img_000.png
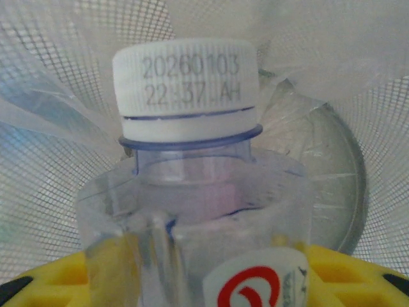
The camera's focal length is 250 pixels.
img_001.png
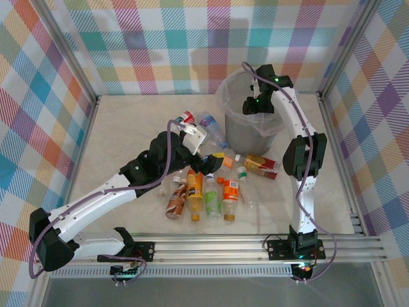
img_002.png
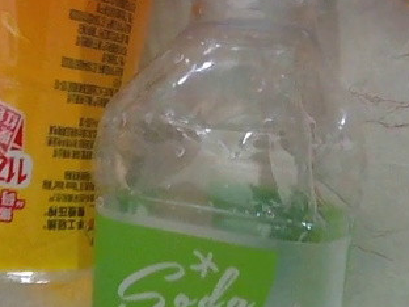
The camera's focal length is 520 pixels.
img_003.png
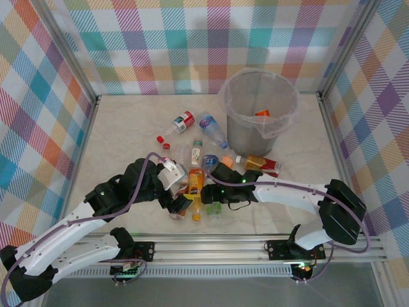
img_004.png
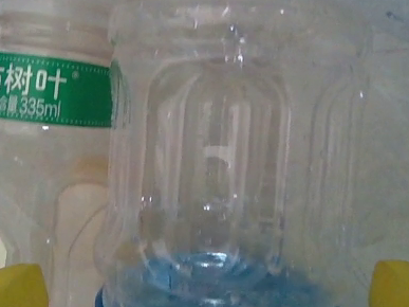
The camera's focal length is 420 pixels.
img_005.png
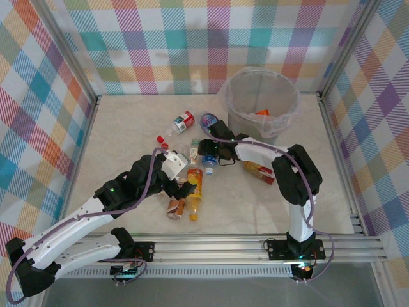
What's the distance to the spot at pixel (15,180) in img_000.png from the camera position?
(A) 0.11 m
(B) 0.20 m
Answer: (B)
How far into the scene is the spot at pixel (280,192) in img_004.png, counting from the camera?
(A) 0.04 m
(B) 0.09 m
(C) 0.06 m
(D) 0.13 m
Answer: (D)
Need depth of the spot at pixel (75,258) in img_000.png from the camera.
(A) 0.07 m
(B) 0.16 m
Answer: (A)
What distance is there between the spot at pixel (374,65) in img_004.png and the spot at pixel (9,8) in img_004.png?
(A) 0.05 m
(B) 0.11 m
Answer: (B)
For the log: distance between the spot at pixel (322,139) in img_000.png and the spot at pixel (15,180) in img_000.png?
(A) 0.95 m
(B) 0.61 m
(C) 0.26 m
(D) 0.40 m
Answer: (C)
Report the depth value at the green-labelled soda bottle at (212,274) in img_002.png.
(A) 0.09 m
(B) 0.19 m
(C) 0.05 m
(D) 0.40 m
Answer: (A)
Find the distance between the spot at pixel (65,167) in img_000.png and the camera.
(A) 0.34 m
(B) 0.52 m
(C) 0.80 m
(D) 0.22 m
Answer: (D)
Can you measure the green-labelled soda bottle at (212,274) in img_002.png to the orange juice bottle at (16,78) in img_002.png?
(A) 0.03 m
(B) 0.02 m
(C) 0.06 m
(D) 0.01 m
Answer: (C)
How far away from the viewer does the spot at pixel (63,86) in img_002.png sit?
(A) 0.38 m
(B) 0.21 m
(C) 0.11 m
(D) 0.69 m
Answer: (C)
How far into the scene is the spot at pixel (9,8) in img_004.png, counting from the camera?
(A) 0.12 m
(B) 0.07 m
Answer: (A)
